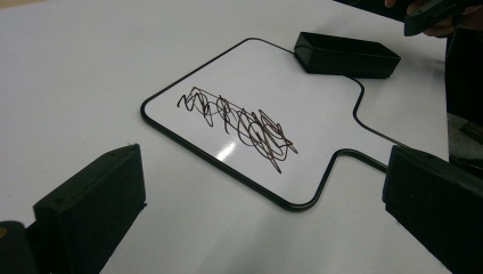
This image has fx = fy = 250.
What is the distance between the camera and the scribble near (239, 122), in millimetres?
215 mm

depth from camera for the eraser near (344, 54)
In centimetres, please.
27.9 cm

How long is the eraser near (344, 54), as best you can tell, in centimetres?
12.7 cm

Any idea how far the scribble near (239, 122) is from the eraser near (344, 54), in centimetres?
15.7 cm

